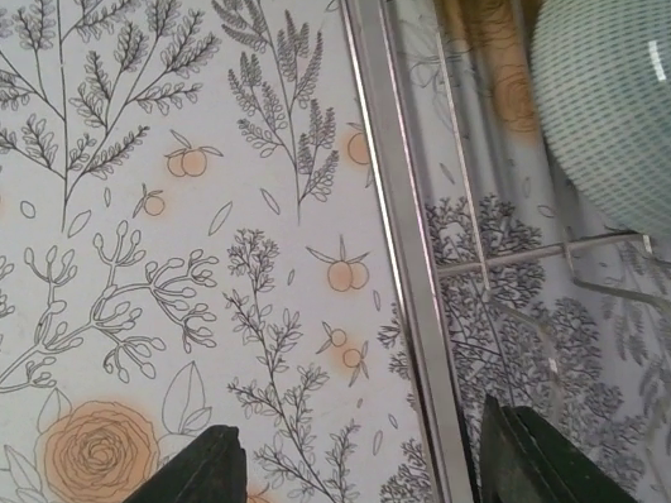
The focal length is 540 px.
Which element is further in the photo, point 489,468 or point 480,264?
point 480,264

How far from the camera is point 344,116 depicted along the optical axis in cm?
20.0

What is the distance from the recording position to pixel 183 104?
0.193 metres

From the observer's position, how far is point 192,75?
0.194m

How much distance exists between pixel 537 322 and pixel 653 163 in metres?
0.076

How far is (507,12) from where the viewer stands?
0.209 metres

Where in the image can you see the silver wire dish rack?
[392,181]

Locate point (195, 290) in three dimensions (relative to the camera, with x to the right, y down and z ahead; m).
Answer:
(-0.049, 0.014, 0.192)

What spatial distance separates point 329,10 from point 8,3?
11.0cm

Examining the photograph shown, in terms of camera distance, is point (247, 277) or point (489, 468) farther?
point (247, 277)

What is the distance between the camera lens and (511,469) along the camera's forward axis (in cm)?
7.7

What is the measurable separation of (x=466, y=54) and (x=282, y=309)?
0.119 metres

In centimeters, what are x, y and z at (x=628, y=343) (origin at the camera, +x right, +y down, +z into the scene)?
(11.7, 3.7, 21.2)

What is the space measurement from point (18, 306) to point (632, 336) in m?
0.228

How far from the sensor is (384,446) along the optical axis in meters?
0.199

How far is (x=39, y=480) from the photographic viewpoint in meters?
0.184

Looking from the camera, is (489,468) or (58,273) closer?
(489,468)

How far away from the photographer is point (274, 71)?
19.8cm
